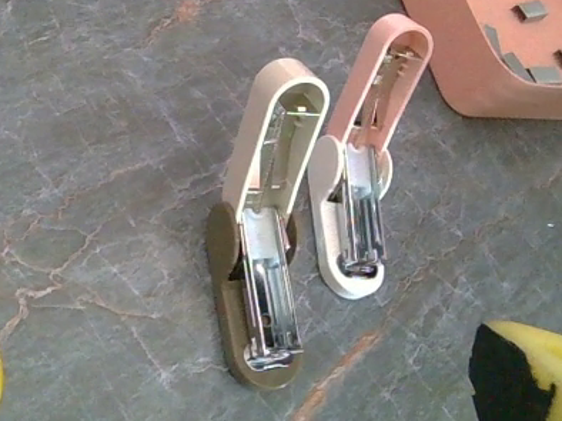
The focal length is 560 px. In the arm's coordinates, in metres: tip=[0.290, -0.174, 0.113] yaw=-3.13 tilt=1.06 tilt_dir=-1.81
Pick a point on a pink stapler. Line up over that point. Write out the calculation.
Pink stapler: pixel (350, 171)
Spot straight below the gripper: (104, 417)
Gap right in the picture ≈ 0.086 m
Gap up in the picture ≈ 0.093 m
Picture right, in the arm's axes = (cos(yaw), sin(yaw)) = (cos(-3.13), sin(-3.13)) = (-1.000, -0.012)
Picture up, in the arm's axes = (-sin(yaw), cos(yaw)) = (0.012, -1.000)
Move = gap right * picture right + gap up * picture up = 0.086 * (-1.000, -0.012) + 0.093 * (0.012, -1.000) = (-0.085, -0.094) m
New position = tip + move = (0.290, -0.174) + (-0.085, -0.094) = (0.205, -0.268) m
Distance to move = sqrt((-0.085)^2 + (-0.094)^2) = 0.127 m
Lined up to begin with (within 0.02 m)? 0.127 >= 0.02, so no
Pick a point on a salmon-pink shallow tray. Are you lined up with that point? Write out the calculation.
Salmon-pink shallow tray: pixel (542, 23)
Spot straight below the gripper: (104, 417)
Gap right in the picture ≈ 0.275 m
Gap up in the picture ≈ 0.257 m
Picture right, in the arm's axes = (cos(yaw), sin(yaw)) = (cos(-3.13), sin(-3.13)) = (-1.000, -0.012)
Picture up, in the arm's axes = (-sin(yaw), cos(yaw)) = (0.012, -1.000)
Move = gap right * picture right + gap up * picture up = 0.275 * (-1.000, -0.012) + 0.257 * (0.012, -1.000) = (-0.272, -0.260) m
New position = tip + move = (0.290, -0.174) + (-0.272, -0.260) = (0.018, -0.434) m
Distance to move = sqrt((-0.272)^2 + (-0.260)^2) = 0.376 m
Lined up (within 0.02 m)? 0.376 >= 0.02, so no
